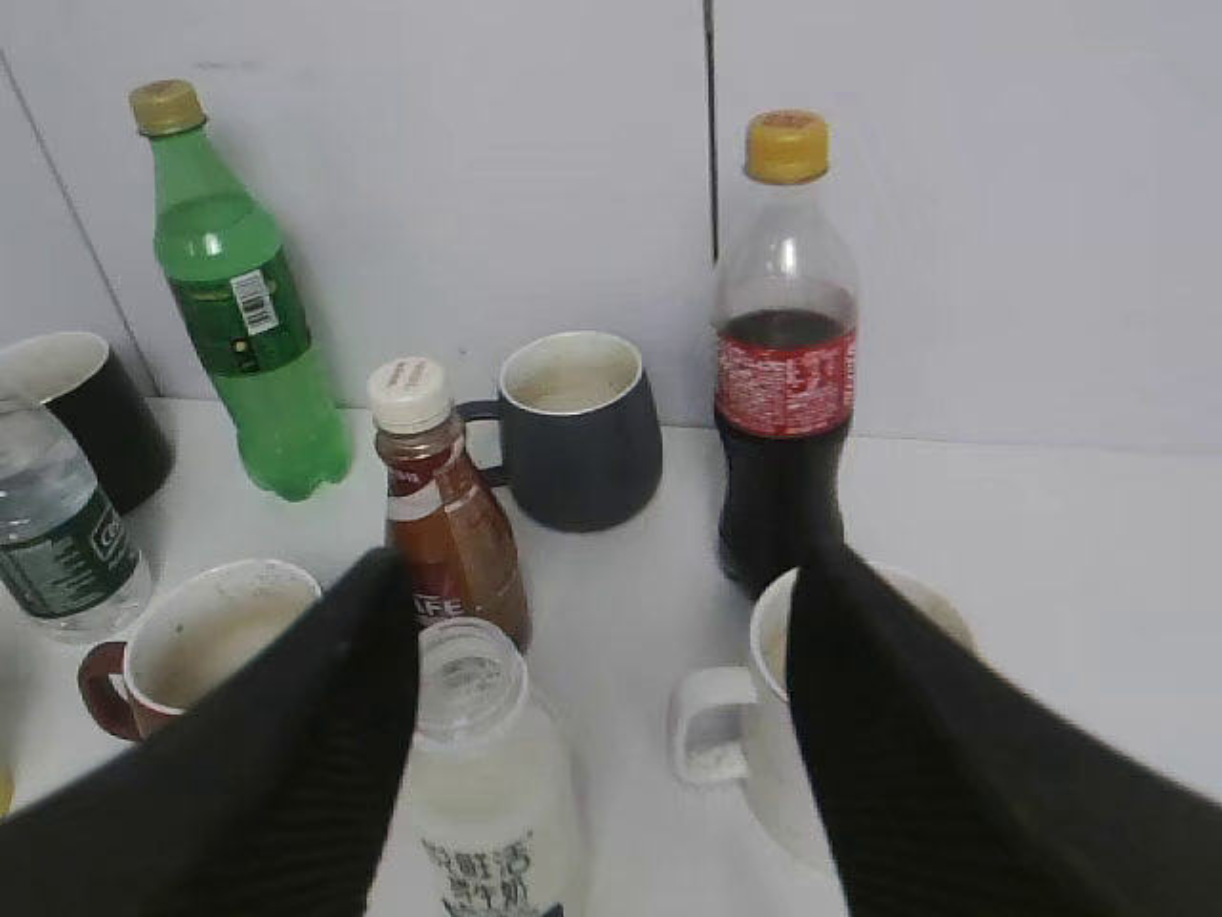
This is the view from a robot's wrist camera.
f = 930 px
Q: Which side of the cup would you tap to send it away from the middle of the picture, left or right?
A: right
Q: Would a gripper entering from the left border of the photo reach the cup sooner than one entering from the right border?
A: yes
